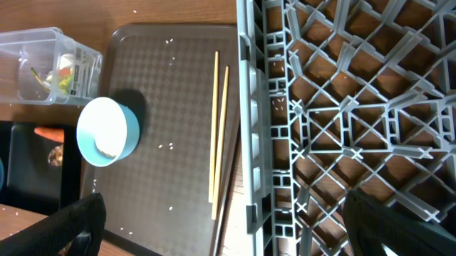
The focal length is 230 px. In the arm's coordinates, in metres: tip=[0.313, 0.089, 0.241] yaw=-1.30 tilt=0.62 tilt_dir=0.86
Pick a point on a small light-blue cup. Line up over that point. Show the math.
Small light-blue cup: pixel (103, 111)
Where the gripper would land: (290, 165)
Offset right in the image: about -0.333 m
Offset up in the image: about 0.087 m
Image right, in the arm's axes = (cos(yaw), sin(yaw)) = (cos(-1.30), sin(-1.30)) = (0.267, -0.964)
Image up, in the arm's axes = (-sin(yaw), cos(yaw)) = (0.964, 0.267)
Move = offset right * image right + offset up * image up = -0.333 * (0.267, -0.964) + 0.087 * (0.964, 0.267) = (-0.005, 0.344) m
Goal = tip + move = (0.313, 0.089) + (-0.005, 0.344) = (0.308, 0.433) m
Length of the move = sqrt((-0.005)^2 + 0.344^2) = 0.344 m
Already lined up (within 0.02 m)? 0.344 >= 0.02, so no
